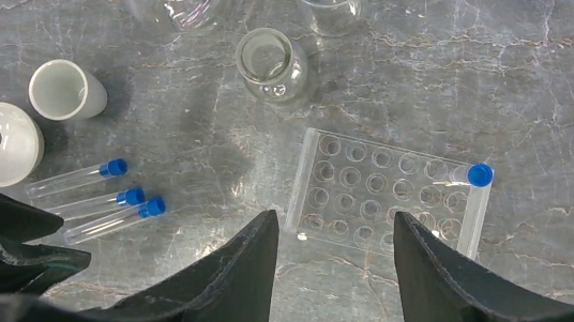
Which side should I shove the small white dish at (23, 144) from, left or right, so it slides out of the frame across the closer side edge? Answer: right
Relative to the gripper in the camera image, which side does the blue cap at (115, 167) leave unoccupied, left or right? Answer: right
